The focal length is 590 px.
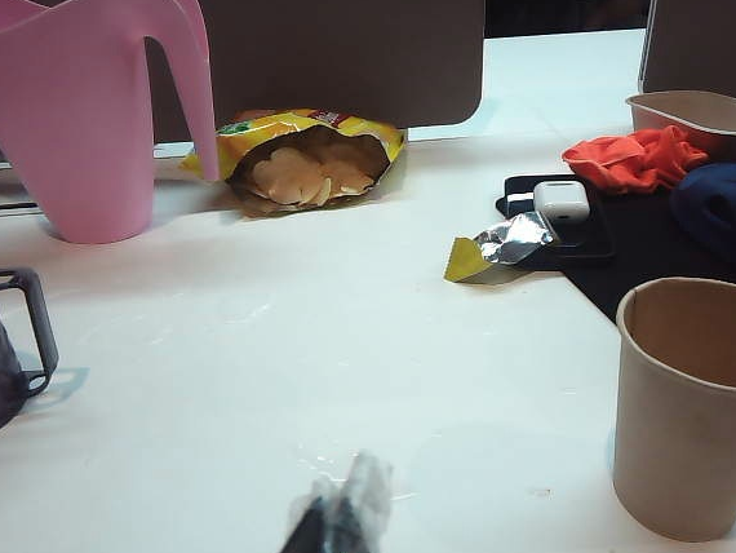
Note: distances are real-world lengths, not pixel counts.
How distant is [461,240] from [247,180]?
261 mm

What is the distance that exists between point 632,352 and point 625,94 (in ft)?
2.510

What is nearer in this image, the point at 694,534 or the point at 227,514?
the point at 694,534

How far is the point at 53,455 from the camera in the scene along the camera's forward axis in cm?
31.8

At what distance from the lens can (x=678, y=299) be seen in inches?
10.10

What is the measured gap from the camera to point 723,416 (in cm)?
20.8

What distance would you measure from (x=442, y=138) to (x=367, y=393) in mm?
483

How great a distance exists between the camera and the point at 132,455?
1.029ft

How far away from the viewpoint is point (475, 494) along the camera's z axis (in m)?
0.275

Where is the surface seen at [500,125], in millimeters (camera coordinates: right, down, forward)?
(177, -201, 782)

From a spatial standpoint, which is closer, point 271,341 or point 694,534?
point 694,534

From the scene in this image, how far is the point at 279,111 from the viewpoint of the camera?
63.3 cm

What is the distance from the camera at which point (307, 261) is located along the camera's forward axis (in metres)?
0.486

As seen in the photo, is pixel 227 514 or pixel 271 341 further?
pixel 271 341

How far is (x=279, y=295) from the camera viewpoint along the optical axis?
443 mm

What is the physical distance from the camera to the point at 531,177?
1.895ft

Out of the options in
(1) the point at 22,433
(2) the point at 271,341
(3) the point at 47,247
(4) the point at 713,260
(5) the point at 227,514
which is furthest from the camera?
(3) the point at 47,247

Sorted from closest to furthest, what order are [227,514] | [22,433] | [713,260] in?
[227,514] → [22,433] → [713,260]

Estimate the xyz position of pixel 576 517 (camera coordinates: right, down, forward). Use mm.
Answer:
(93, 108, 260)

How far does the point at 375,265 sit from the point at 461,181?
19.6cm

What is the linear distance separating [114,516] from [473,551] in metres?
0.167

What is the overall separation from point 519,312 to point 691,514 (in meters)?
0.182

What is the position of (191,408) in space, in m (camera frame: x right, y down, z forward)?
(-0.101, 0.076, 0.341)
